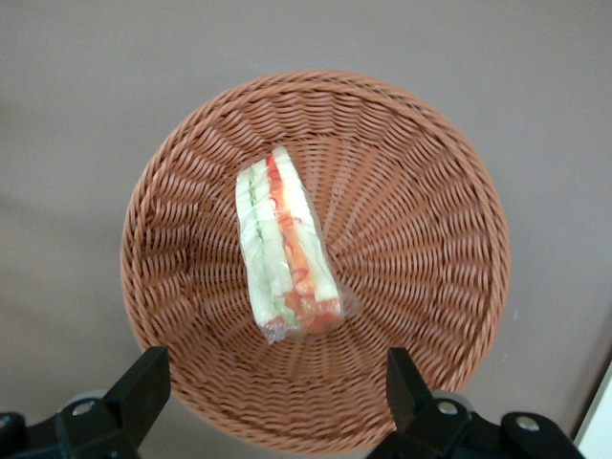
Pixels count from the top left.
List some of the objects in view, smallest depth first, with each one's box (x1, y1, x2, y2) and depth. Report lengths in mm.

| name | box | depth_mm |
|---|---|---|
| wrapped sandwich | [235, 147, 343, 342] | 205 |
| brown wicker basket | [121, 71, 510, 453] | 315 |

